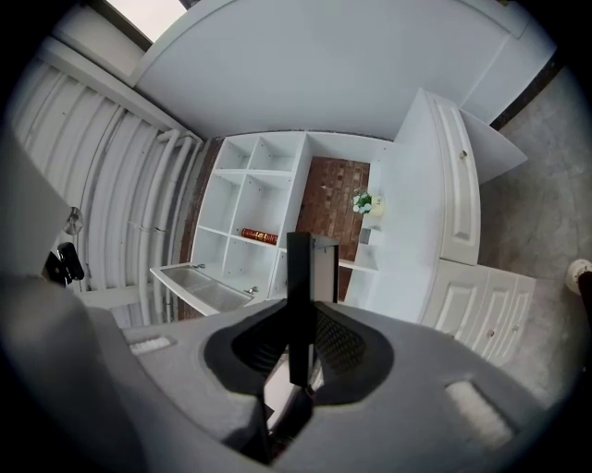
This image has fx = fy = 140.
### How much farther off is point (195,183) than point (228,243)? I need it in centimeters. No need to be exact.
Point (195,183) is farther by 56 cm.

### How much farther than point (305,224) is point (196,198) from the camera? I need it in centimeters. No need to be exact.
Roughly 32 cm farther from the camera.

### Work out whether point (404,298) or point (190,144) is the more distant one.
Point (190,144) is further.

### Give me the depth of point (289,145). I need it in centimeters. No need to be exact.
Estimated at 89 cm.

